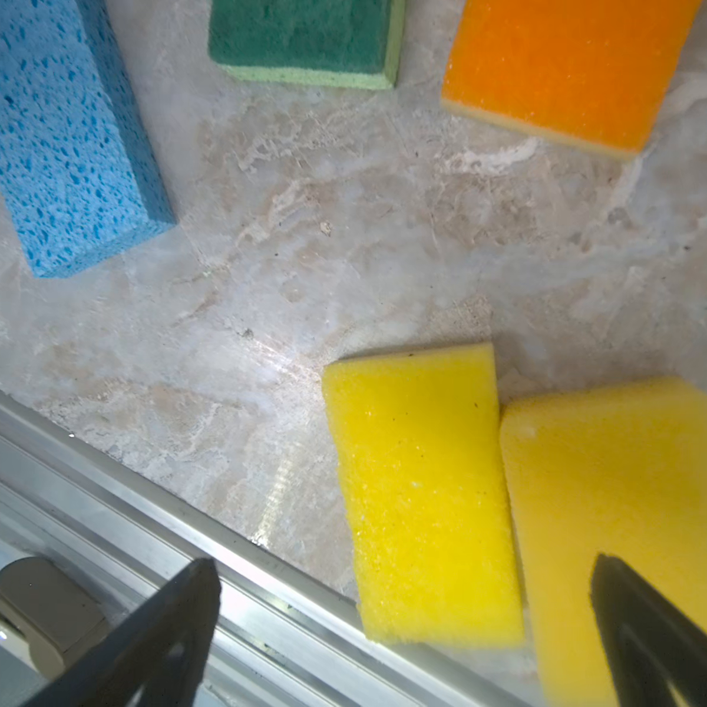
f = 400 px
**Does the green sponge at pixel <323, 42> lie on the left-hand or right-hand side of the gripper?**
left

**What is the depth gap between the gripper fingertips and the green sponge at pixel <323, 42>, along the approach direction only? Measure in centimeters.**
11.1 cm

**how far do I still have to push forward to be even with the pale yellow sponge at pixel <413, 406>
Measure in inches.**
2.7 in

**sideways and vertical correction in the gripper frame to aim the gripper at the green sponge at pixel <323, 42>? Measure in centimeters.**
2.7 cm to the left, then 11.7 cm up

